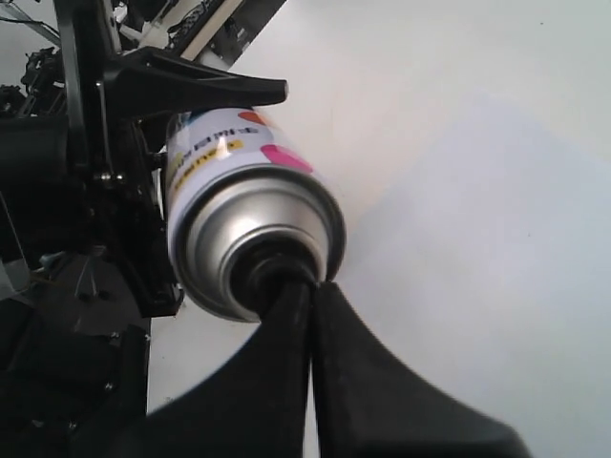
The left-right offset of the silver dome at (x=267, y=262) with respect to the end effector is 1.1 cm to the left.
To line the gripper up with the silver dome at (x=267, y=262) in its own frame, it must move 1.5 cm up.
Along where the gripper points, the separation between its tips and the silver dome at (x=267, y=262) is 1.4 cm.
